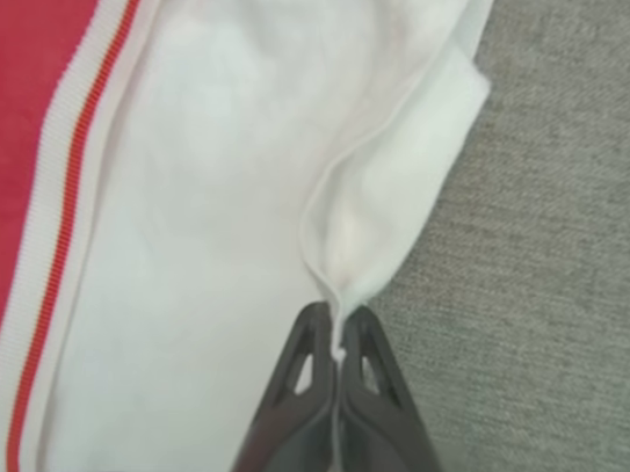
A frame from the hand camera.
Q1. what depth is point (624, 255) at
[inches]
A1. Approx. 4.5 in

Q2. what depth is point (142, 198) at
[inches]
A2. Approx. 5.2 in

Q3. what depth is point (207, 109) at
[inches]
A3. Approx. 5.0 in

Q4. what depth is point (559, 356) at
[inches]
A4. Approx. 4.6 in

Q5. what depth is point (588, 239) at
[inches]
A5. Approx. 4.5 in

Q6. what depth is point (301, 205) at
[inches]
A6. Approx. 4.7 in

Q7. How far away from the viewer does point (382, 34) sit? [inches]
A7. Approx. 4.6 in

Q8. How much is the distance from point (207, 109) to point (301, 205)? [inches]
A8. Approx. 1.2 in

